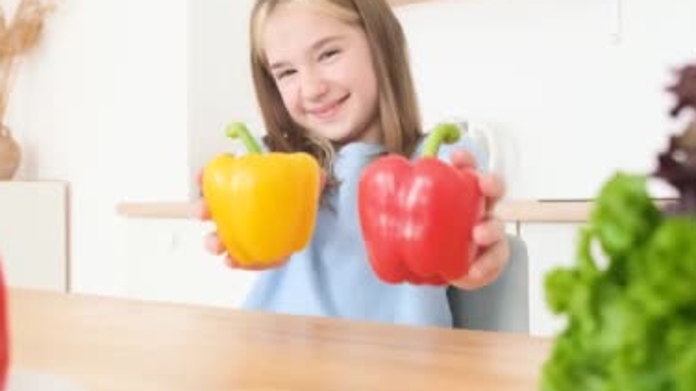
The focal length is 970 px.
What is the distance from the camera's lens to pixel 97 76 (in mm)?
3292

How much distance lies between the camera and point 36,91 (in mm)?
3525

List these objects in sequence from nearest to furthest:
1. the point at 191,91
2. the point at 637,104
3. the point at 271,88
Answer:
the point at 271,88 < the point at 637,104 < the point at 191,91

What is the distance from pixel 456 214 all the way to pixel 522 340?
0.31 metres

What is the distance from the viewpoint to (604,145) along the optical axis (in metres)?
2.48

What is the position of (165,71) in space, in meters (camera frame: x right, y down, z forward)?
(-0.58, -0.40, 3.07)

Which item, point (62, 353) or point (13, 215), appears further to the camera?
point (13, 215)

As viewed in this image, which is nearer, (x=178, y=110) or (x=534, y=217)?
(x=534, y=217)

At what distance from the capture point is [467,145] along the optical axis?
1633mm

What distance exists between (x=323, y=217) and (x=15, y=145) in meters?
2.15

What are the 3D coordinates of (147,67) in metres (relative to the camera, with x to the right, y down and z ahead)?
(-0.66, -0.42, 3.12)

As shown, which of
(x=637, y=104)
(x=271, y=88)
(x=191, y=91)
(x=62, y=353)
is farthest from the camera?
(x=191, y=91)

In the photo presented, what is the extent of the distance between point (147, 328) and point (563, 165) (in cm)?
184

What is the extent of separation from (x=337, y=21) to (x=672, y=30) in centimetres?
111

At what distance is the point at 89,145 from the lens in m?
3.32

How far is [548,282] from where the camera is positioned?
36 centimetres

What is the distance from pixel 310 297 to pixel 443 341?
70 centimetres

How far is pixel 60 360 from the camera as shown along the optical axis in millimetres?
731

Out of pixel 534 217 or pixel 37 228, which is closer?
pixel 534 217

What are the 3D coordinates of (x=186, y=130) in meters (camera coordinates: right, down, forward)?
(-0.51, -0.20, 3.00)

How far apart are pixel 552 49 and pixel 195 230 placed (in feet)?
3.67

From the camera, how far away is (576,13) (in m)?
2.53

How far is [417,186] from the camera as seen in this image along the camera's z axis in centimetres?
112
